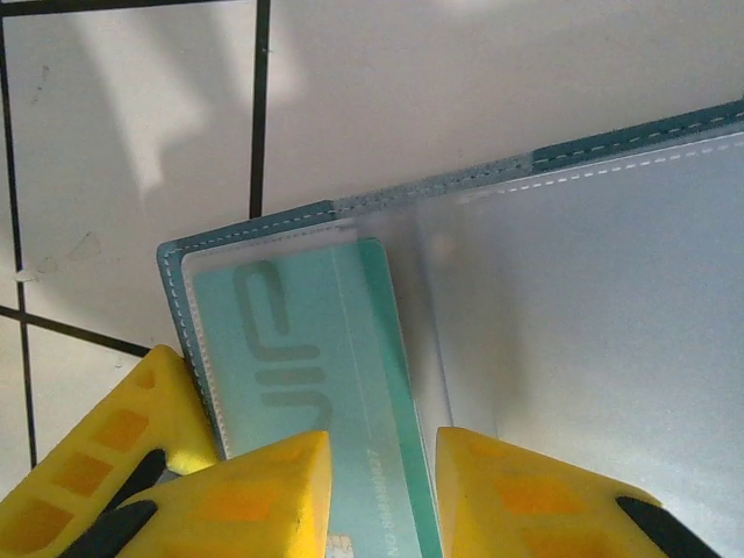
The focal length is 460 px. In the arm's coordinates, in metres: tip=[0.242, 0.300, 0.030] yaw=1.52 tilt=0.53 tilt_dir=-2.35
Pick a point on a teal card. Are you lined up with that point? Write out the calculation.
Teal card: pixel (302, 349)
Going straight down, the gripper lands at: (401, 430)
Error right in the picture ≈ -0.023 m
Error up in the picture ≈ 0.018 m
Picture right, in the arm's axes = (cos(yaw), sin(yaw)) = (cos(1.52), sin(1.52)) = (0.051, 0.999)
Picture up, in the arm's axes = (-sin(yaw), cos(yaw)) = (-0.999, 0.051)
Move = error right × picture right + error up × picture up = -0.023 × (0.051, 0.999) + 0.018 × (-0.999, 0.051) = (-0.019, -0.022) m
Goal = tip + move = (0.242, 0.300) + (-0.019, -0.022) = (0.223, 0.278) m
Length of the move = √((-0.019)² + (-0.022)²) = 0.029 m
Lined up (within 0.02 m)? 0.029 ≥ 0.02, so no
